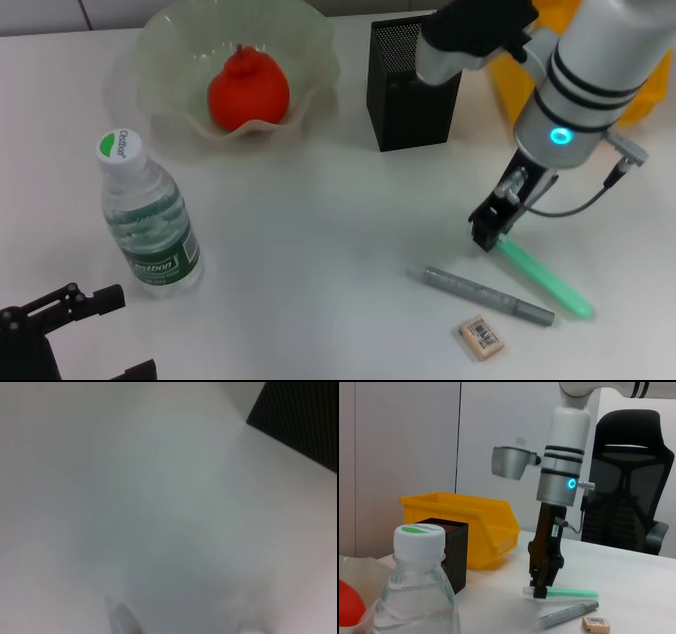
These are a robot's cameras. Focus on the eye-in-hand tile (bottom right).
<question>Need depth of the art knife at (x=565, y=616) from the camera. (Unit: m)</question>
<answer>Around 0.447 m.</answer>
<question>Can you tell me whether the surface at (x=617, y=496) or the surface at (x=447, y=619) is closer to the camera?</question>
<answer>The surface at (x=447, y=619).</answer>
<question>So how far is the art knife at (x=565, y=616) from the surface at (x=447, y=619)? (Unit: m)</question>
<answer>Around 0.279 m.</answer>
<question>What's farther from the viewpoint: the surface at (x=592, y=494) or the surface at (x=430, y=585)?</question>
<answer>The surface at (x=592, y=494).</answer>
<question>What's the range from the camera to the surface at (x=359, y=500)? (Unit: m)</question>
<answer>Around 0.630 m.</answer>
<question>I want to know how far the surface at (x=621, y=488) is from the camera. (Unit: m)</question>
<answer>Around 1.735 m.</answer>
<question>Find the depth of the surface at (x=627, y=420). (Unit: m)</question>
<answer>Around 1.719 m.</answer>
